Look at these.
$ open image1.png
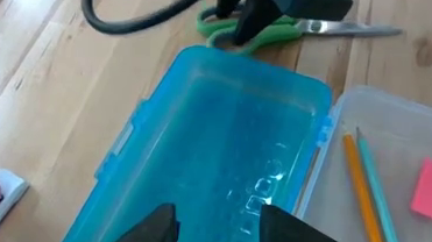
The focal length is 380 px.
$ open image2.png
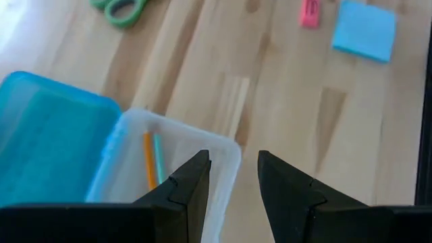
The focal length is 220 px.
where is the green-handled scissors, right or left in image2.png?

left

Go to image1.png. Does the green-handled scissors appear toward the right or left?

right

